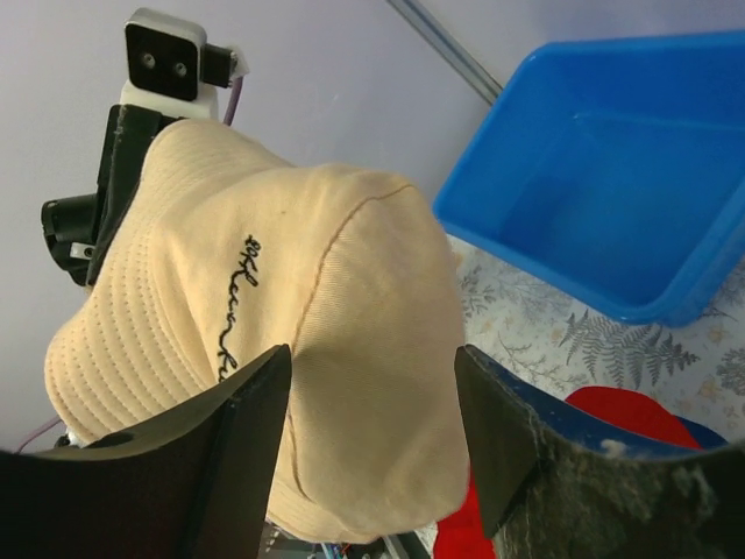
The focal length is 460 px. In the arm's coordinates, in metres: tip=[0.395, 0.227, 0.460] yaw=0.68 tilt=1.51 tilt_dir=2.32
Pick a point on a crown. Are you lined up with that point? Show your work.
Crown: at (326, 339)
Going straight down, the gripper lands at: (374, 341)
Gap right in the image ≈ -0.003 m
Gap up in the image ≈ -0.004 m
Image right, in the arm's axes = (cos(yaw), sin(yaw)) = (cos(0.68), sin(0.68)) = (0.778, 0.629)
Image up, in the arm's axes = (-sin(yaw), cos(yaw)) = (-0.629, 0.778)
Move = gap right × image right + gap up × image up = -0.003 × (0.778, 0.629) + (-0.004) × (-0.629, 0.778) = (0.000, -0.005) m
New position = tip + move = (0.395, 0.227) + (0.000, -0.005) = (0.395, 0.222) m
Length of the move = √(0.000² + (-0.005)²) = 0.005 m
Lined up (within 0.02 m)? 0.005 < 0.02, so yes
